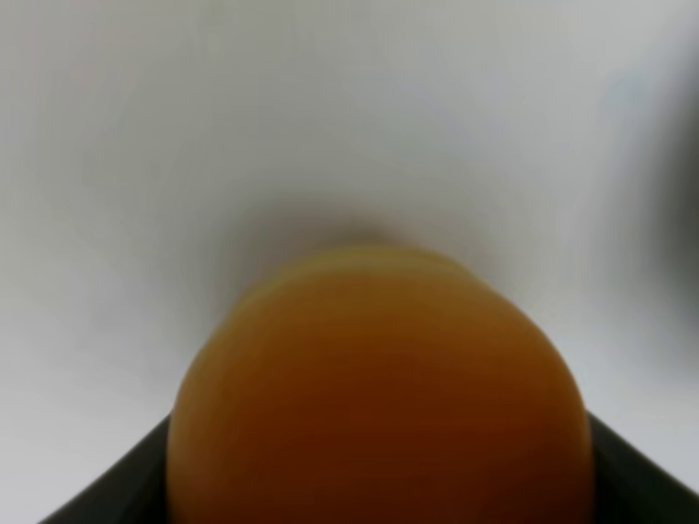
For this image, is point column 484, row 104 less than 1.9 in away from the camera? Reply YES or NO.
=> NO
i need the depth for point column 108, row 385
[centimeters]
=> 14.1 cm
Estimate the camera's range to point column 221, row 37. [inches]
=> 4.3 in
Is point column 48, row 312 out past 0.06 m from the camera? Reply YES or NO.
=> YES
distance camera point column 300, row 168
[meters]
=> 0.122 m
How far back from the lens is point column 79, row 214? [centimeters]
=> 12.3 cm
